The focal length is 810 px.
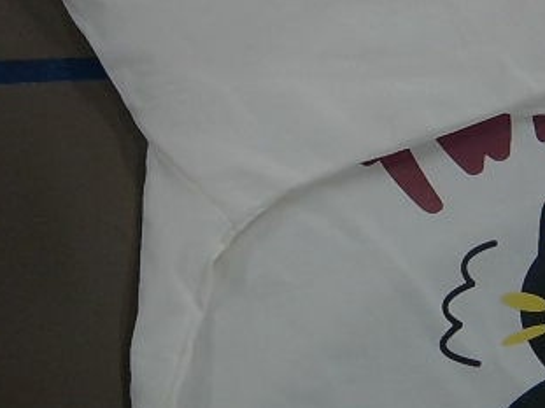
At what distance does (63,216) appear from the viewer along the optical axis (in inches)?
13.03

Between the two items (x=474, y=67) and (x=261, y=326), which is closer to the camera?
(x=261, y=326)

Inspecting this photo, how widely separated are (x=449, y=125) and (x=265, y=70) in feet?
0.270

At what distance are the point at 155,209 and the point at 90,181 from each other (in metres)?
0.030

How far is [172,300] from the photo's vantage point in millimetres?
326

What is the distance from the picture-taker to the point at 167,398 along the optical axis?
1.054ft

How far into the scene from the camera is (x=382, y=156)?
34.6 centimetres

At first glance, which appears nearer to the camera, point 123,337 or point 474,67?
point 123,337

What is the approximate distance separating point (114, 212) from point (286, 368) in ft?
0.310

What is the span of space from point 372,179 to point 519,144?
69 mm

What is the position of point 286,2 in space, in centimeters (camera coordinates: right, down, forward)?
(0.6, -8.8, 35.1)

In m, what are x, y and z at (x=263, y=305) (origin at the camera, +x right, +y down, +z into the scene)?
(-0.004, 0.041, 0.332)

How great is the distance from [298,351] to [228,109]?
0.340ft

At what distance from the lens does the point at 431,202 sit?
34.8 centimetres

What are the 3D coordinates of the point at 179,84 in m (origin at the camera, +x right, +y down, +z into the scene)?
(-0.039, -0.050, 0.340)

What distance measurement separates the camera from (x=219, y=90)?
0.341 m

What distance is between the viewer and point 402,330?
1.115ft

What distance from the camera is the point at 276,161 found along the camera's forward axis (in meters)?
0.338

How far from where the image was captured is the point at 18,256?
0.326 meters

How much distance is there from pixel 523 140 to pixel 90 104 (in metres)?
0.188
